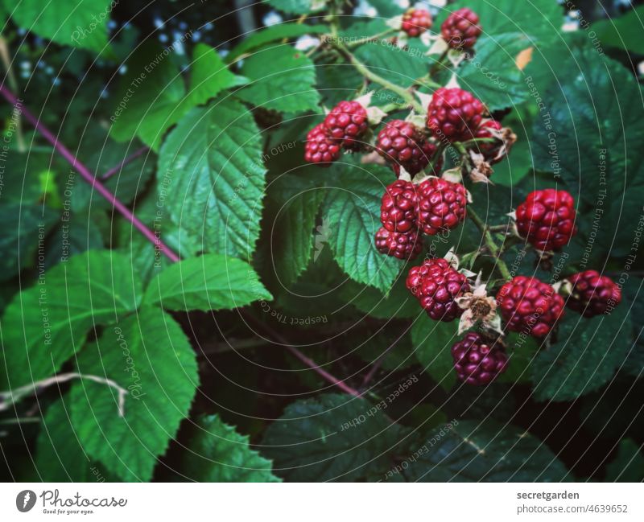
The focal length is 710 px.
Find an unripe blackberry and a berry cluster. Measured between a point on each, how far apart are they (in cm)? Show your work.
Unripe blackberry: pixel (546, 219), depth ≈ 18.6 cm
Berry cluster: pixel (450, 204), depth ≈ 18.6 cm
Difference in the image plane ≈ 2.6 cm
Depth difference = 18.6 - 18.6 = 0.0 cm
Straight-line distance = √(difference in the image plane² + depth difference²) = √(2.6² + 0.0²) = 2.6 cm
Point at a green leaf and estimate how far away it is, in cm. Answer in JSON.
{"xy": [148, 396], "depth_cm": 21.4}
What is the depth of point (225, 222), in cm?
21.3
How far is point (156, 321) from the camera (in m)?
0.22
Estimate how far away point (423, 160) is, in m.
0.20
